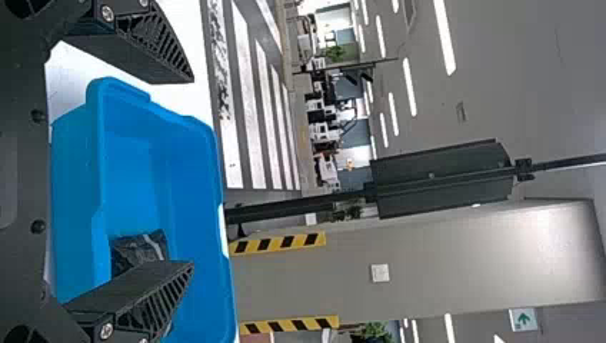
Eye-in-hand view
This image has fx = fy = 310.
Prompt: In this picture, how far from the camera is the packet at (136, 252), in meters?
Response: About 0.338m.

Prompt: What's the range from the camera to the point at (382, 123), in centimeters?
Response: That's 872.0cm.

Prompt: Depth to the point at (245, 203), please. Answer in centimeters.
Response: Close to 311.6cm.

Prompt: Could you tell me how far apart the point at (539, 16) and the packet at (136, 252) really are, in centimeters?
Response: About 325.4cm.

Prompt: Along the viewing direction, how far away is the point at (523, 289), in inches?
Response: The camera is 86.3in from the point at (523, 289).

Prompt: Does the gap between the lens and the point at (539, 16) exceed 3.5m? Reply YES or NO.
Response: NO

